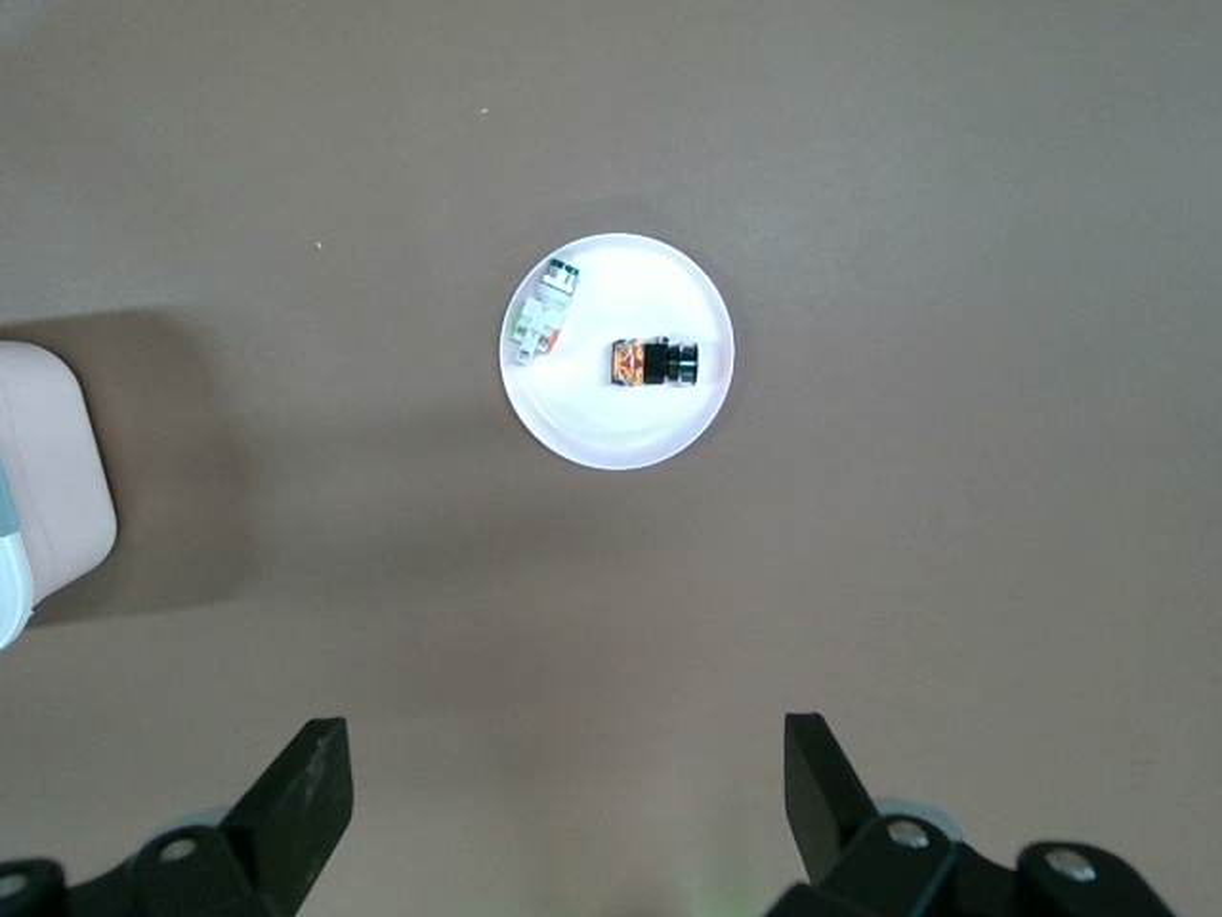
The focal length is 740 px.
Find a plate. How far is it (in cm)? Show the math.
Pixel: (611, 428)
Edges: (499, 352), (734, 352)
Span in the image = 734 − 499 = 235 px
Actual span ≈ 18.5 cm
Depth = focal length × actual span ÷ span in the image = 740 × 18.5 ÷ 235 = 58.3 cm
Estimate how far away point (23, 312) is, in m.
0.600
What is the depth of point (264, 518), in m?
0.630
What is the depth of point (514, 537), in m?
0.630
